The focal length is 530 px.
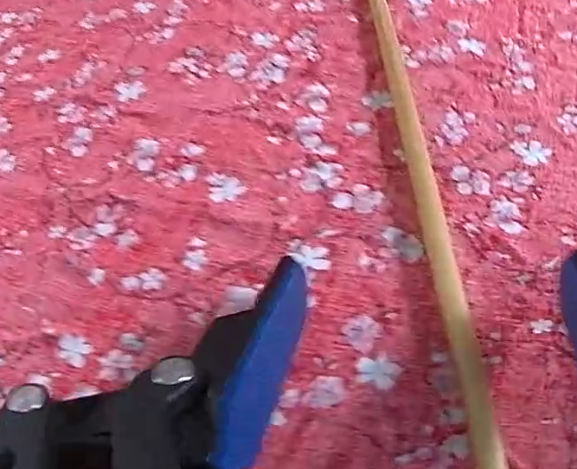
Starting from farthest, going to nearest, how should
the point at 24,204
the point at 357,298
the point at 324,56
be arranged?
the point at 324,56, the point at 24,204, the point at 357,298

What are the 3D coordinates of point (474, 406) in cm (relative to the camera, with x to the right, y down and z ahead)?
(3.9, 4.0, 11.1)

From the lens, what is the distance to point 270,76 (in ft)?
0.59

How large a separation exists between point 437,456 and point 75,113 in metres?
0.16

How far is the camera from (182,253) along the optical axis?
0.482ft

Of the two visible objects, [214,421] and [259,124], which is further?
[259,124]

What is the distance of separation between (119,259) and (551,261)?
11.9cm

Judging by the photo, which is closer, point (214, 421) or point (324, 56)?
point (214, 421)

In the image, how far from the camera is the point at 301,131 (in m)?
0.17

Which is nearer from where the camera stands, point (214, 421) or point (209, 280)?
point (214, 421)

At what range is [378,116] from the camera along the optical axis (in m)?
0.17

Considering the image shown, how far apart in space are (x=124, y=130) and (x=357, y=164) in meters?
0.08

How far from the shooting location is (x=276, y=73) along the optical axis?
18.1cm

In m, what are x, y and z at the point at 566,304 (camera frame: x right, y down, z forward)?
(0.059, 0.017, 0.106)

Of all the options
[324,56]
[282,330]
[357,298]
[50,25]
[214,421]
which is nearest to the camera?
[214,421]

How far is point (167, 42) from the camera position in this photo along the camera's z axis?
0.20m

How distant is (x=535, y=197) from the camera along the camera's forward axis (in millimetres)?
143

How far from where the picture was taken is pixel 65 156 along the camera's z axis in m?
0.17

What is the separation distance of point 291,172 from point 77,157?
7.4 centimetres

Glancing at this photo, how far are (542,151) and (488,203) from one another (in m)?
0.03

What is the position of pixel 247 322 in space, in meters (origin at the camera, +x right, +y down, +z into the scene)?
(-0.008, 0.016, 0.098)

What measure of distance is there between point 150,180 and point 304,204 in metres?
0.05

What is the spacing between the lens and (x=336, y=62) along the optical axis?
0.594 ft
